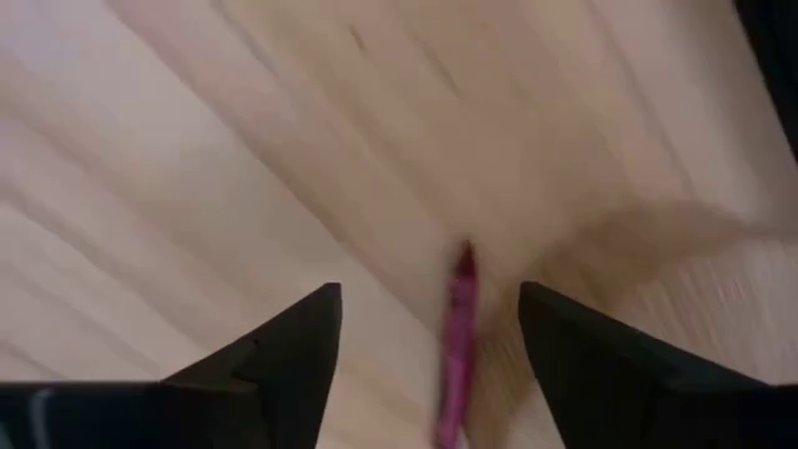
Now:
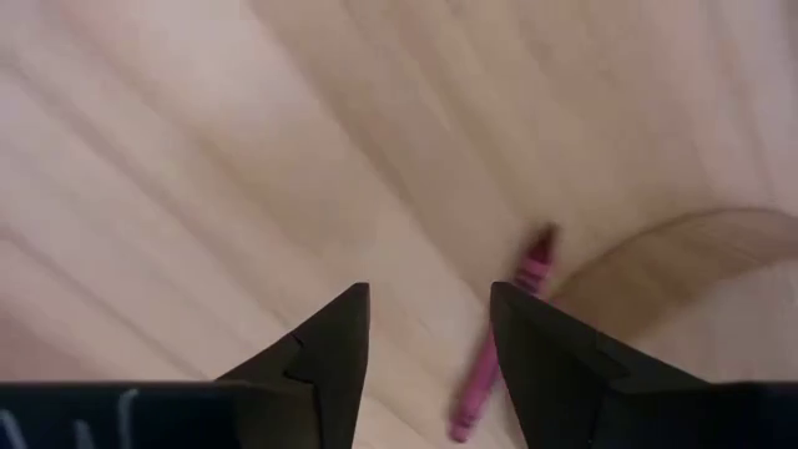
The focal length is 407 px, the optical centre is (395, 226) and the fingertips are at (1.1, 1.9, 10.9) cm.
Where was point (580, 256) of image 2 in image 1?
[510, 268]
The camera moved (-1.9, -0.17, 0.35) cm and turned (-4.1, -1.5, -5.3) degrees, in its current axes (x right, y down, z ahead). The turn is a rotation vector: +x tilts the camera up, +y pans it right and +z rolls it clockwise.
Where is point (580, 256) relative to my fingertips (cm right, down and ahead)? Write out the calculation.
Same point in image 1: (510, 268)
Lens distortion: small
Without the rotation = (510, 268) rotated by (4.1, 1.5, 5.3) degrees = (518, 250)
Disparity in x = 518 - 580 = -62 px
Pixels from centre = 518 - 395 = 123 px
Depth = (focal length × move right - pixels from centre × move ahead) / disparity = (407 × (-1.9) - 123 × 0.35) / (-62) = (-773.3 - 43.05) / (-62) = -816.35 / (-62) = 13.2 cm
Right of the camera = (x - centre x) × depth / focal length = (580 - 395) × 13.2 / 407 = 6.0 cm
Down from the camera = (y - centre y) × depth / focal length = (256 - 226) × 13.2 / 407 = 1.0 cm
Offset = (right, down, depth) - fingertips = (6.0, 1.0, 13.2) - (1.1, 1.9, 10.9) = (4.9, -0.9, 2.3) cm
Between the fingers? no
